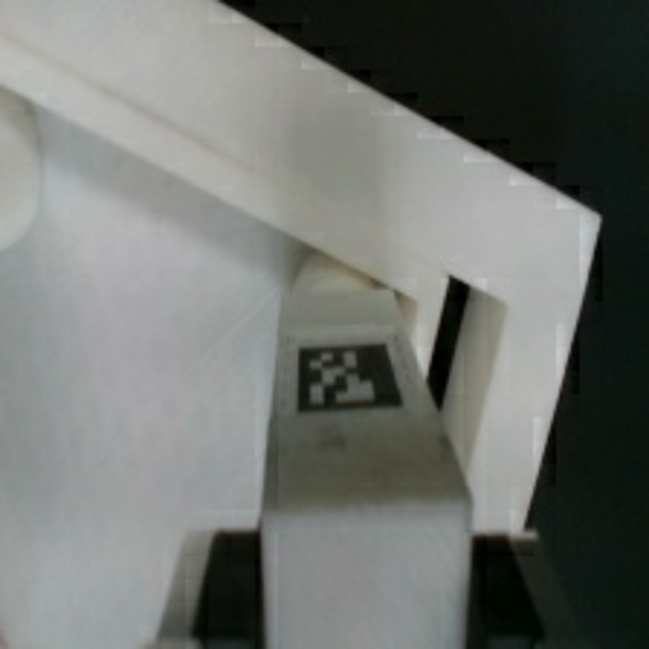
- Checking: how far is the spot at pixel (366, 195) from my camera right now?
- About 12.2 centimetres
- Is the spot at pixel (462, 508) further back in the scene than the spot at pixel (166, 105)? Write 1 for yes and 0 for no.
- 0
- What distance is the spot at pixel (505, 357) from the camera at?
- About 13.0 centimetres
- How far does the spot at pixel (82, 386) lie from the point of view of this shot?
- About 16.1 centimetres
